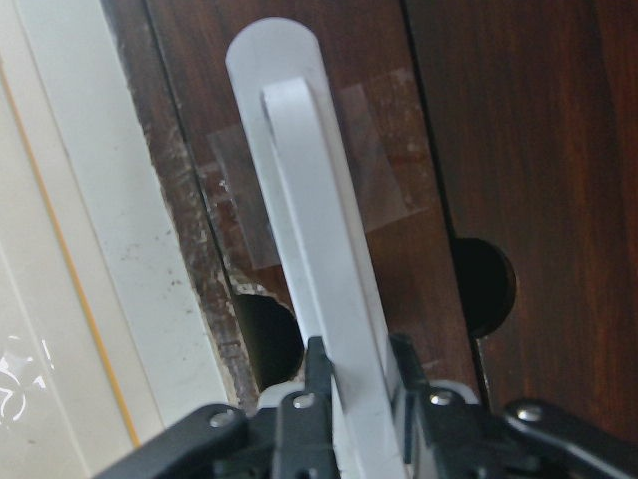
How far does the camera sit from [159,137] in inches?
6.05

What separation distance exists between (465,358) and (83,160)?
0.15m

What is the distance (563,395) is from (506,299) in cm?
4.6

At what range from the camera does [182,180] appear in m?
0.16

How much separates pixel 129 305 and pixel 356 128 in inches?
4.02

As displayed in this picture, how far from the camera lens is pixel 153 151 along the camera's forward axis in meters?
0.15

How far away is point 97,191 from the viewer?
0.16 metres

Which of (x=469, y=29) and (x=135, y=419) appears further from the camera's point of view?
(x=135, y=419)

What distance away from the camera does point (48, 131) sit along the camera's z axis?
0.518 ft

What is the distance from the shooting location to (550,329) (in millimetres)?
172

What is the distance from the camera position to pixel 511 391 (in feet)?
0.58

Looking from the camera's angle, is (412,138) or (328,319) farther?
(412,138)

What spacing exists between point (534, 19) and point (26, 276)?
196 millimetres

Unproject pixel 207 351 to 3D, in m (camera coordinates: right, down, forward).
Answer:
(-0.041, 0.041, 0.174)

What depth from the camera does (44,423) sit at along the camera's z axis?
0.18 m

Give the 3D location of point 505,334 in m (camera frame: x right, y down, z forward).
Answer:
(0.069, 0.035, 0.172)

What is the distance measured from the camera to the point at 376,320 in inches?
5.39

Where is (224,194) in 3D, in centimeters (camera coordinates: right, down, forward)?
(-3.2, -1.5, 15.7)

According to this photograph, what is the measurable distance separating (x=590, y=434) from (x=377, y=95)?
4.41 inches

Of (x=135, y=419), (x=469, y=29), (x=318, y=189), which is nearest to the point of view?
(x=318, y=189)

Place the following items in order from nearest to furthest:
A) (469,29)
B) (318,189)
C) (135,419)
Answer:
(318,189), (469,29), (135,419)

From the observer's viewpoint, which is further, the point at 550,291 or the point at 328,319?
the point at 550,291

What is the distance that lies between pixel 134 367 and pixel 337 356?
0.09m
